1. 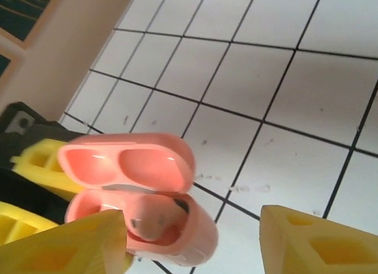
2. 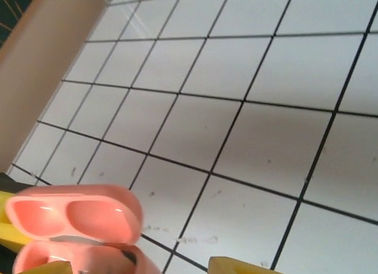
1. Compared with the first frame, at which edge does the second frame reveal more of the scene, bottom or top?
top
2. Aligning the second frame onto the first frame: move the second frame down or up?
up
